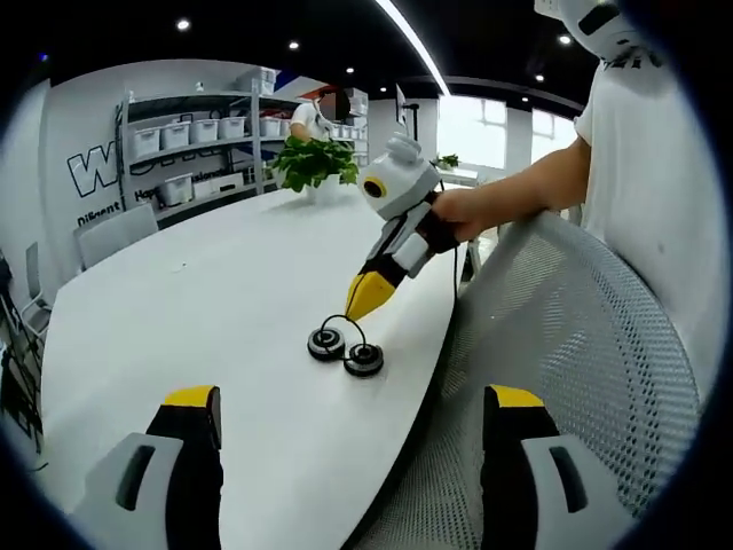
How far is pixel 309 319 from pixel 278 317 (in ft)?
0.154

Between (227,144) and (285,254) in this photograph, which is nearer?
(285,254)

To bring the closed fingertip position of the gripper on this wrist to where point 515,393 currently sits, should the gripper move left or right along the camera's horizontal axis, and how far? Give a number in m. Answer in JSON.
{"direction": "right", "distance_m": 0.065}

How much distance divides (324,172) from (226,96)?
2168 mm

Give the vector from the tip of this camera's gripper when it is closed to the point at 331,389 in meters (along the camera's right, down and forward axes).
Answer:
(-0.035, 0.055, 0.117)

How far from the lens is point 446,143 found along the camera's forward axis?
452.0 centimetres

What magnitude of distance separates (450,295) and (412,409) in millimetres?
225

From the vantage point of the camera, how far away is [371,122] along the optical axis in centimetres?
490.8

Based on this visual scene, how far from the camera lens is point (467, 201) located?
23.9 centimetres

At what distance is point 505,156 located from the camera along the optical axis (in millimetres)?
3977

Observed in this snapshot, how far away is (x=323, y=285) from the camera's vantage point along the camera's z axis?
1.355 ft

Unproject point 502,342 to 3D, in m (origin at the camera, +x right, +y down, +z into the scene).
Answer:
(0.140, 0.062, 0.208)

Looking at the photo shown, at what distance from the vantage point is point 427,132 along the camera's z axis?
15.031ft

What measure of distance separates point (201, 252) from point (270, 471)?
62.3 centimetres

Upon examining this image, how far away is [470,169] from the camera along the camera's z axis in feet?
14.790

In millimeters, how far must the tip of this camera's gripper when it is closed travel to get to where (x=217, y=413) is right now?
76

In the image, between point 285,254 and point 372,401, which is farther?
point 285,254

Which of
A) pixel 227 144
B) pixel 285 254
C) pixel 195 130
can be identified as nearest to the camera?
pixel 285 254

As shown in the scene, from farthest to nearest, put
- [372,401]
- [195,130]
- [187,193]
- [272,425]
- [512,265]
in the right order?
[187,193] → [195,130] → [512,265] → [372,401] → [272,425]

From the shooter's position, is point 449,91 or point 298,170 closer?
point 298,170

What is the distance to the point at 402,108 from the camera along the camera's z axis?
1775 millimetres

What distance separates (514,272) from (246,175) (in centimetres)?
300.4

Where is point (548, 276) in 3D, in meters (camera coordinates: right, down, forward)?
(0.181, -0.003, 0.185)

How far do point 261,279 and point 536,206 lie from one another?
0.471 metres

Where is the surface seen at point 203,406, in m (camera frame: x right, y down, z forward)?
(-0.065, 0.052, 0.074)

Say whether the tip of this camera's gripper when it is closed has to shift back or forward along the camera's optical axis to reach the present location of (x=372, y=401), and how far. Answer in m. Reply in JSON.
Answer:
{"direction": "forward", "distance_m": 0.104}

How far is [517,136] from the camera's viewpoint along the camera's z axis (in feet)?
11.990
